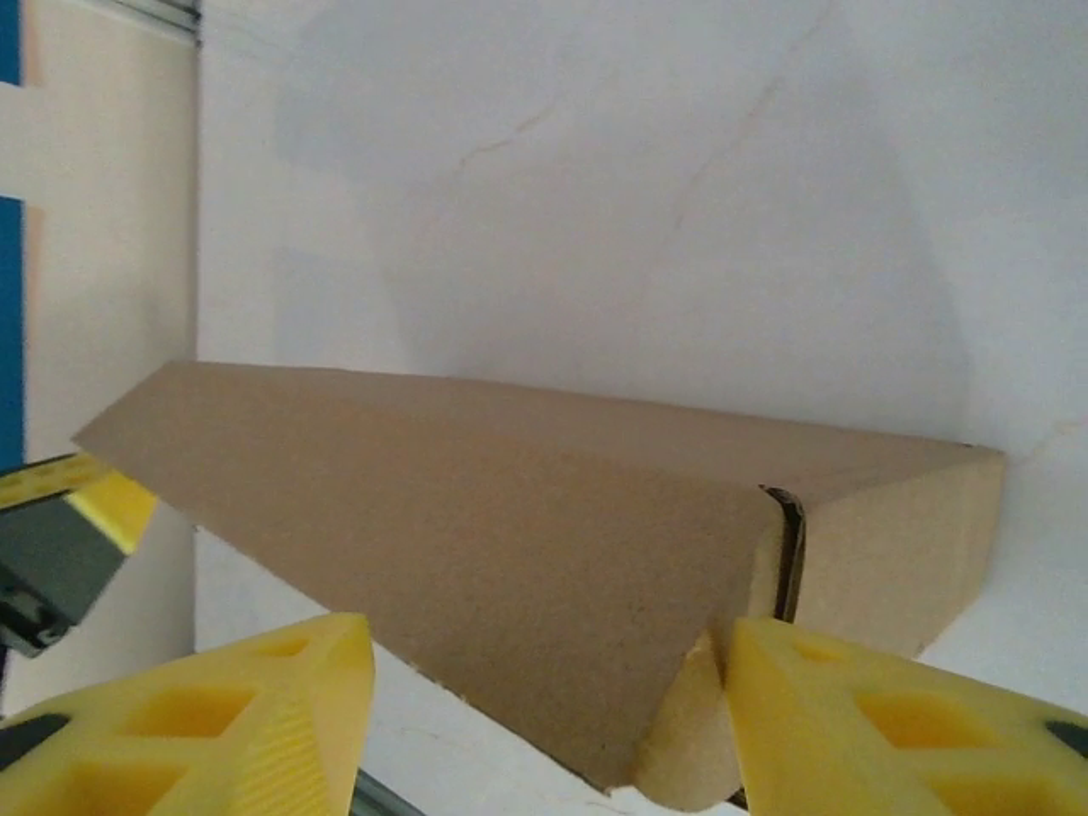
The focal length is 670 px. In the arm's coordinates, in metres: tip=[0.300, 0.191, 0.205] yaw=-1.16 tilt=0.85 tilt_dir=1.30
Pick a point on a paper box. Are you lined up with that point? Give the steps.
Paper box: at (556, 551)
Going straight down, the gripper lands at: (576, 637)
Gap right in the picture ≈ -0.013 m
Gap up in the picture ≈ 0.009 m
Picture right, in the arm's axes = (cos(yaw), sin(yaw)) = (cos(-1.16), sin(-1.16)) = (0.399, -0.917)
Picture up, in the arm's axes = (-sin(yaw), cos(yaw)) = (0.917, 0.399)
Move = gap right × picture right + gap up × picture up = -0.013 × (0.399, -0.917) + 0.009 × (0.917, 0.399) = (0.003, 0.016) m
Target = tip + move = (0.300, 0.191) + (0.003, 0.016) = (0.303, 0.207) m
Distance to move = √(0.003² + 0.016²) = 0.016 m
Lined up (within 0.02 m)? 0.016 < 0.02, so yes
